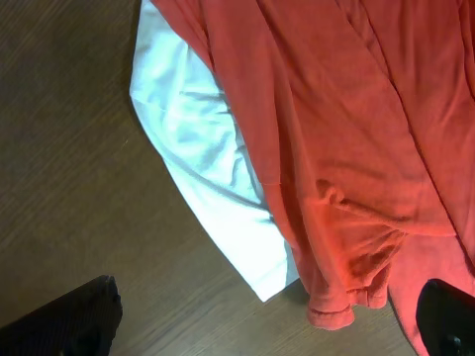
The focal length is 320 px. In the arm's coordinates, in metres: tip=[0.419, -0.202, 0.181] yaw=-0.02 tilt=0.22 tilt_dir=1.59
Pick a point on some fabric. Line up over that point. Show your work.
Fabric: at (186, 119)
Where the gripper would land: (271, 177)
Error right in the image ≈ -0.070 m
Error up in the image ≈ 0.046 m
Image right, in the arm's axes = (cos(yaw), sin(yaw)) = (cos(-0.02), sin(-0.02)) = (1.000, -0.020)
Image up, in the arm's axes = (-sin(yaw), cos(yaw)) = (0.020, 1.000)
Move = error right × image right + error up × image up = -0.070 × (1.000, -0.020) + 0.046 × (0.020, 1.000) = (-0.069, 0.047) m
Goal = tip + move = (0.419, -0.202) + (-0.069, 0.047) = (0.350, -0.155) m
Length of the move = √((-0.069)² + 0.047²) = 0.083 m
Lined up already (within 0.02 m)? 0.083 ≥ 0.02, so no
